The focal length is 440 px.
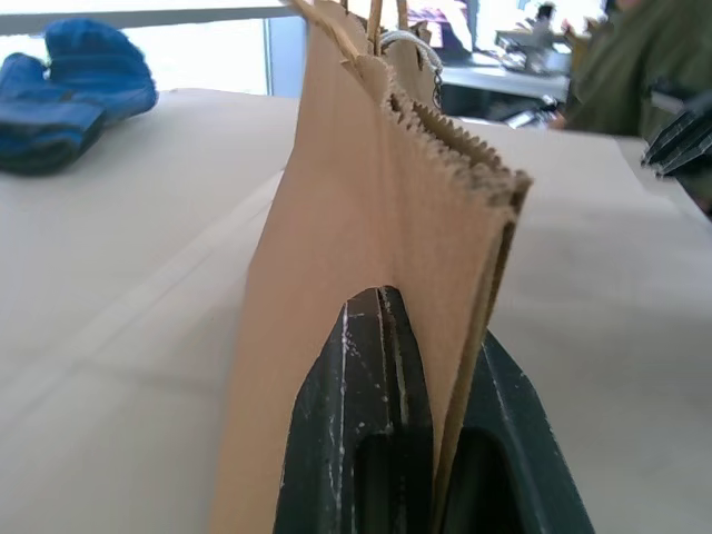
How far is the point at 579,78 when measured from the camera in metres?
0.940

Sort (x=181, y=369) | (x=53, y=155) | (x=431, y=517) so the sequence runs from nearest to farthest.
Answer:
1. (x=431, y=517)
2. (x=181, y=369)
3. (x=53, y=155)

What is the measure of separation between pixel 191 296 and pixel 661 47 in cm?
102.2

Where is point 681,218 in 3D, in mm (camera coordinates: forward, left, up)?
(379, -281, 44)

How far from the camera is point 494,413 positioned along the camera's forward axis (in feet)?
0.197

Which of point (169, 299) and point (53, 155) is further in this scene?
point (53, 155)

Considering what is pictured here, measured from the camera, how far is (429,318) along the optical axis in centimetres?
6.6

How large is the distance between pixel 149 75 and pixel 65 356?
0.526 meters

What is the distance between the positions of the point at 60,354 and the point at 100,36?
512 millimetres

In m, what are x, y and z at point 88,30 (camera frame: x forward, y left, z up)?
(0.556, 0.343, 0.305)

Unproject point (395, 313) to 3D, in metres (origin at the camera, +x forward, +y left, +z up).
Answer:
(0.076, -0.007, -0.008)

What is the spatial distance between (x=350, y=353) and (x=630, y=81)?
106.2cm

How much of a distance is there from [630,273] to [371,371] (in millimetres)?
302

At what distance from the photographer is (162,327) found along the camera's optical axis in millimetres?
250

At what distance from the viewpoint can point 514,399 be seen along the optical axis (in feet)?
0.207

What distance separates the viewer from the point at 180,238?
1.110 ft

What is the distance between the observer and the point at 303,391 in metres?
0.067

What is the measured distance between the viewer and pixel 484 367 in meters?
0.066

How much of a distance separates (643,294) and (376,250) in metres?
0.256

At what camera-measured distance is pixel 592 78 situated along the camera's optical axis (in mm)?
928

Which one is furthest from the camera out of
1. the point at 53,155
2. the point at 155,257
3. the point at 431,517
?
the point at 53,155

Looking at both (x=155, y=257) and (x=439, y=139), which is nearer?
(x=439, y=139)

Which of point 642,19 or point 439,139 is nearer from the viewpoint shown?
point 439,139
